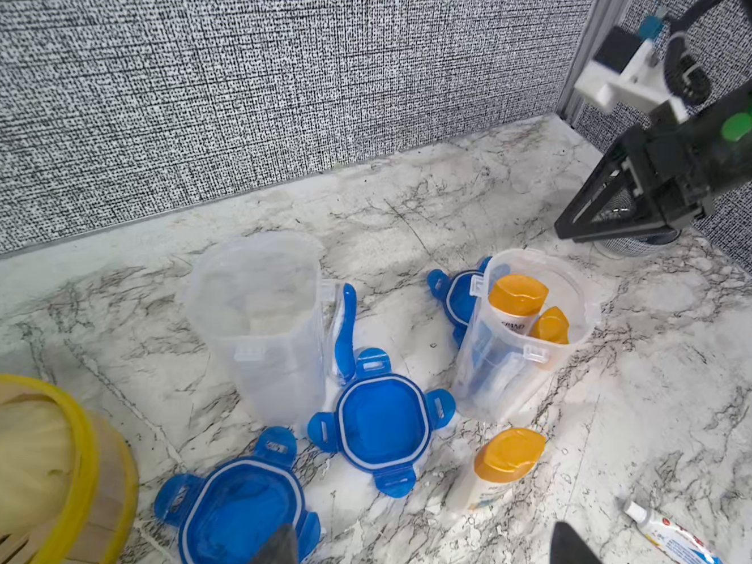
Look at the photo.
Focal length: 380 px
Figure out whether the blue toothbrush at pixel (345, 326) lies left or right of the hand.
I'm going with left.
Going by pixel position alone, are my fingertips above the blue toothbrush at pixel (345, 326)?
No.
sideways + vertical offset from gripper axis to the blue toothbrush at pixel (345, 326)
You'd move 6.7 cm left and 7.8 cm down.
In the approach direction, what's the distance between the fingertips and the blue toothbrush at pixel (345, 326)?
26.3 cm along the approach axis.
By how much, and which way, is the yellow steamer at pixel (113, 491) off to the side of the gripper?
Maybe 20.0 cm left.
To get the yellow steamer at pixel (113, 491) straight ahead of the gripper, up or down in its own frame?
Go down.
